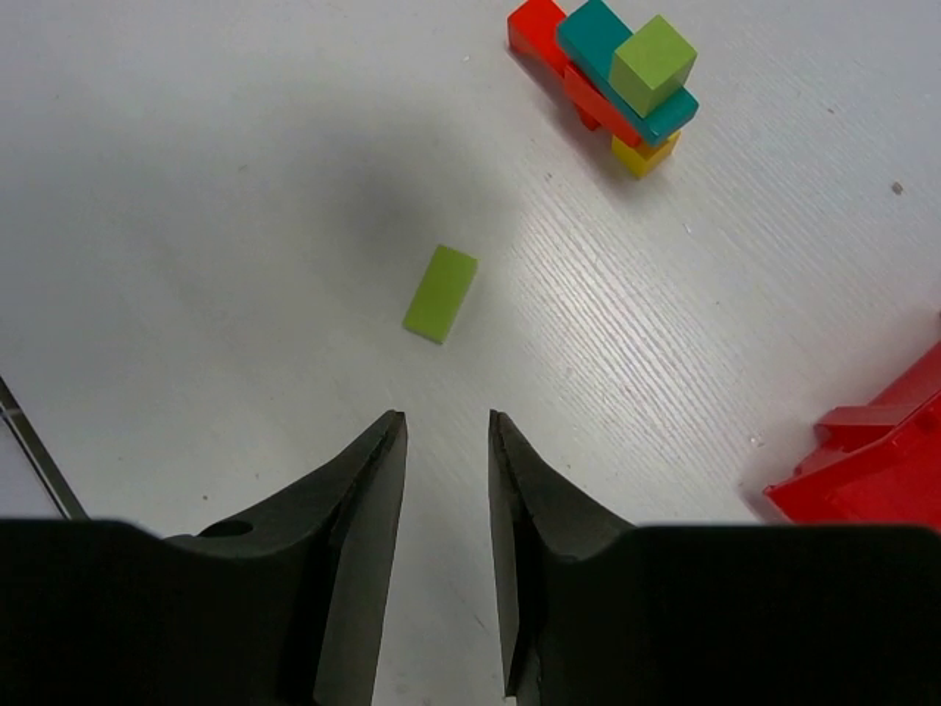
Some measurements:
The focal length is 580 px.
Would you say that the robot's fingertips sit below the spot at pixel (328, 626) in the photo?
No
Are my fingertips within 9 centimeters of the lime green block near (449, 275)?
No
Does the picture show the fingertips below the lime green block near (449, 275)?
Yes
